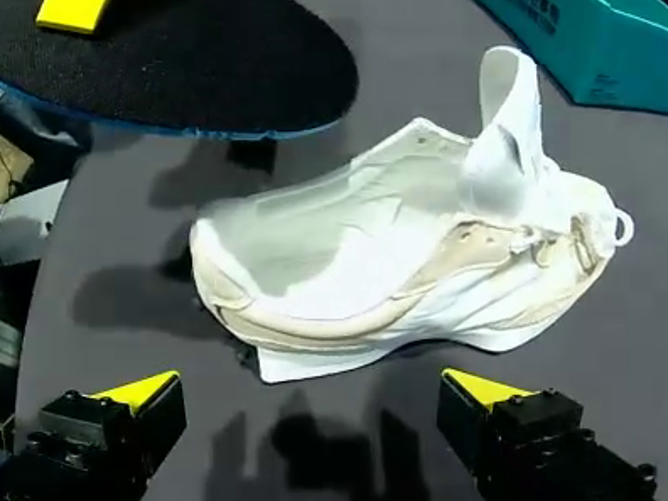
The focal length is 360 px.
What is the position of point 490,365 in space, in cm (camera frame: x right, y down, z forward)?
(10.4, 7.6, 21.3)

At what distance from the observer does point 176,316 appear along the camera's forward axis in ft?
0.802

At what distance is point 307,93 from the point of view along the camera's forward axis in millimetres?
120

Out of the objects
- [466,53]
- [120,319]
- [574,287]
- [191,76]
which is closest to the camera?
[191,76]

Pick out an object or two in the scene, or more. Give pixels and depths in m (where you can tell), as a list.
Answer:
- insole (105, 32): 0.080 m
- shoe (405, 269)

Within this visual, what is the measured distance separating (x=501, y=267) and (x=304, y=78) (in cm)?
12.3

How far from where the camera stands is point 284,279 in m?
0.165

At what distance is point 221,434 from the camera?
202mm

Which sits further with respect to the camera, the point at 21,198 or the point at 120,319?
the point at 21,198

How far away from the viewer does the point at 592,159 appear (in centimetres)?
29.4

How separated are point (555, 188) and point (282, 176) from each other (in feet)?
0.711

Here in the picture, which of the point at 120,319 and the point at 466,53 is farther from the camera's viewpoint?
the point at 466,53

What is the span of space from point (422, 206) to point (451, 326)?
70 mm

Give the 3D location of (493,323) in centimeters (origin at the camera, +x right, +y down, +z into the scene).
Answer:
(9.2, 4.1, 18.8)

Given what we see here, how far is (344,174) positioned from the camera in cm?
18.0

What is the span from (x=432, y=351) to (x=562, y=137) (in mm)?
272

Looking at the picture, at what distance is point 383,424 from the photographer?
0.201m

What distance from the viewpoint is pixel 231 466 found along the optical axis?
19.1 cm
